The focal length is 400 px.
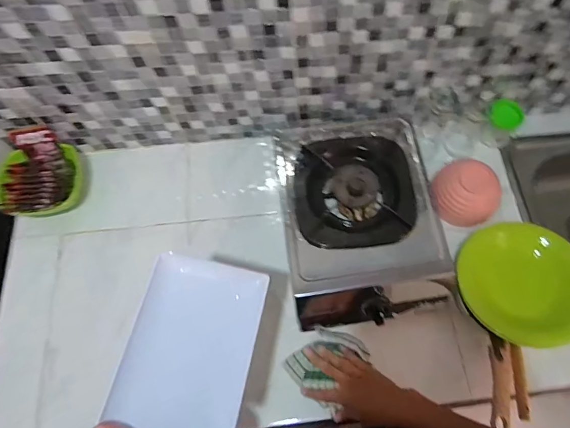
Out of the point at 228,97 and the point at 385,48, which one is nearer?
the point at 385,48

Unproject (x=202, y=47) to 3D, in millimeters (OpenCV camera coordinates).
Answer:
(-133, -273, 684)

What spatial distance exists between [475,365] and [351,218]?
1.127 feet

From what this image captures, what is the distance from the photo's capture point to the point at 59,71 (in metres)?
0.71

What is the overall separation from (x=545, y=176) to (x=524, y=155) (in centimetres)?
14.9

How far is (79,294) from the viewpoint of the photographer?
0.78m

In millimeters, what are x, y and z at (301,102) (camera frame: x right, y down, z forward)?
(37, -225, 812)

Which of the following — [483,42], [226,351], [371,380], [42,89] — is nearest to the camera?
[226,351]

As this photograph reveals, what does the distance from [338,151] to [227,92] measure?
239mm

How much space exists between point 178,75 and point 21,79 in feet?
0.84

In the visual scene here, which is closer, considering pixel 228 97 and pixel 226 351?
pixel 226 351

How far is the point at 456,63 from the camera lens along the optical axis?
2.385 feet

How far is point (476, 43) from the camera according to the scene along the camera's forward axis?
68.9cm

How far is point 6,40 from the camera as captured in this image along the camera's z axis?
25.74 inches

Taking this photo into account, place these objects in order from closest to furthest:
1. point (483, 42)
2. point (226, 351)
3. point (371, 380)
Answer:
point (226, 351)
point (371, 380)
point (483, 42)

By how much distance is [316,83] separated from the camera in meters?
0.76

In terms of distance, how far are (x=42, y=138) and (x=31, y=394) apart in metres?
0.47

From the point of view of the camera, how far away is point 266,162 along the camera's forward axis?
34.37 inches

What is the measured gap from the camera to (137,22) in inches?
25.17

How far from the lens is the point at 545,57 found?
72.1 cm

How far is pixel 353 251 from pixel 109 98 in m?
0.53

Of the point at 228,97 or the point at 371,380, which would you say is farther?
the point at 228,97

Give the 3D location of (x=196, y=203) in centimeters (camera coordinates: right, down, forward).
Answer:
(-18.3, -2.2, 86.6)
